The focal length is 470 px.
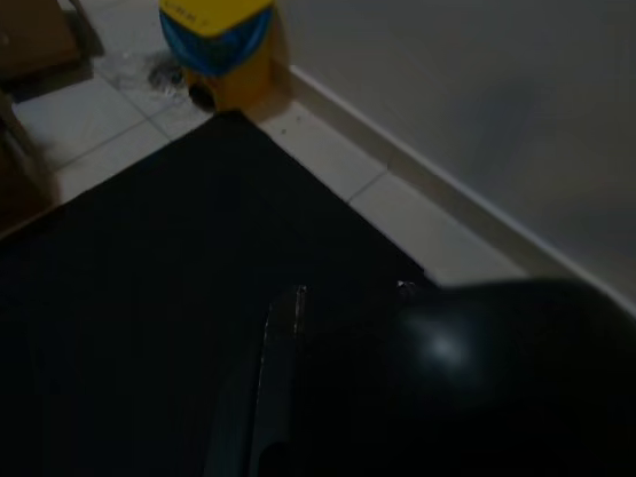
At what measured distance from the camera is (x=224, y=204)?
1055 millimetres

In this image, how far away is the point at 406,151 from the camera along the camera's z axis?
1.05 m

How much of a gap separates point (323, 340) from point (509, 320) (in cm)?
4.0

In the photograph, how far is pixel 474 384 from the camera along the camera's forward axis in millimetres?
86

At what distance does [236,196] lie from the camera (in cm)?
106.9

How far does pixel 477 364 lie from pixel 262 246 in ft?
3.03

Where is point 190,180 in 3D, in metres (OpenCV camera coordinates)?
(-0.296, -0.136, 1.088)

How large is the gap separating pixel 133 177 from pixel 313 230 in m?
0.44

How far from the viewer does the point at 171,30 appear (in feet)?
3.44

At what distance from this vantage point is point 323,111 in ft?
3.88

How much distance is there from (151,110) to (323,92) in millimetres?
450

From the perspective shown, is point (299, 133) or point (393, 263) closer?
point (393, 263)

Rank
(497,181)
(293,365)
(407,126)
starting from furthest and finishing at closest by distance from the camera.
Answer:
(407,126)
(497,181)
(293,365)

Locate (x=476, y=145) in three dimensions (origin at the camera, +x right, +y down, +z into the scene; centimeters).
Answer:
(30.5, -17.9, 89.8)

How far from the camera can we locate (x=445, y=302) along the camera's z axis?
106 millimetres

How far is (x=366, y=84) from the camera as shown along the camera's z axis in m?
1.02

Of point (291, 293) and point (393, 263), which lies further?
point (393, 263)

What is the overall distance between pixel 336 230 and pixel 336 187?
4.92 inches

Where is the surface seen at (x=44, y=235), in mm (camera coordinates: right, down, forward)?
(-584, -7, 994)

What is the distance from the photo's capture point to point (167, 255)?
0.98 metres

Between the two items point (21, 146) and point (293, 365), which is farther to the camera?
point (21, 146)

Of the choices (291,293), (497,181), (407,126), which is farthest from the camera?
(407,126)

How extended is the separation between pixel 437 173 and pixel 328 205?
0.25 meters
